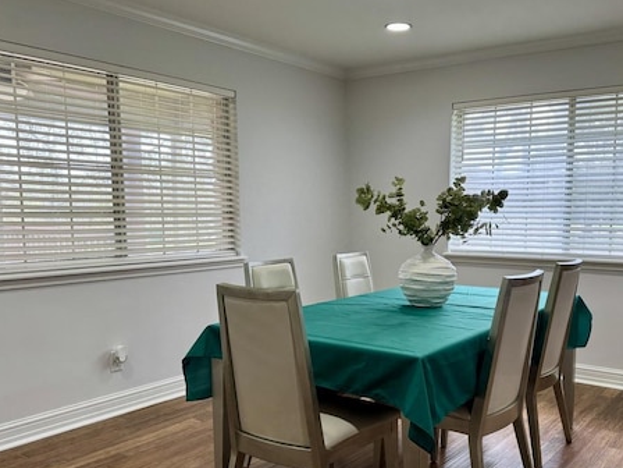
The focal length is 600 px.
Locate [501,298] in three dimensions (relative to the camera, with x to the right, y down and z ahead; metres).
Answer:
(0.71, 0.24, 2.19)

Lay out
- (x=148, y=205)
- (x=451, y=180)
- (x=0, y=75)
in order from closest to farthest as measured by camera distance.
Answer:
(x=0, y=75), (x=148, y=205), (x=451, y=180)

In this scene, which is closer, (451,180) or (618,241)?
(618,241)

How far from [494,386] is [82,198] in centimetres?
259

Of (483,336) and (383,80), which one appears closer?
(483,336)

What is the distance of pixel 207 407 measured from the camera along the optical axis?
12.6ft

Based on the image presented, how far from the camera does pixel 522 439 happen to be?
2471 mm

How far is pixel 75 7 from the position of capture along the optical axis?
11.7 ft

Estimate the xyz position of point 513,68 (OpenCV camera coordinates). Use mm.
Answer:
(1528, -1239, 4543)

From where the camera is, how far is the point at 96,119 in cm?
371

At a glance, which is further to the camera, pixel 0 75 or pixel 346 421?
pixel 0 75

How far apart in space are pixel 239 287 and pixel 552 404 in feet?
8.84

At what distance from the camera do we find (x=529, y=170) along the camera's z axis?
452 centimetres

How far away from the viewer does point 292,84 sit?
4.97 m

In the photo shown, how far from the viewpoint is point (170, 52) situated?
4.05 m

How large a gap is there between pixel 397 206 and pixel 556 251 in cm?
204

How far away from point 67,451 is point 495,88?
3.81 meters

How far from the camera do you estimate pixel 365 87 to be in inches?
213

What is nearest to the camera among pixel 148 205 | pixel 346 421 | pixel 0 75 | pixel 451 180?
pixel 346 421

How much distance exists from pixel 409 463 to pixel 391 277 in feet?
10.9

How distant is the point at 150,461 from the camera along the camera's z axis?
3003 mm

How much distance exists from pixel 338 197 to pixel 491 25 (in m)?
2.02

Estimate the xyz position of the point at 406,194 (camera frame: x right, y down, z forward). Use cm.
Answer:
(83, -34, 521)
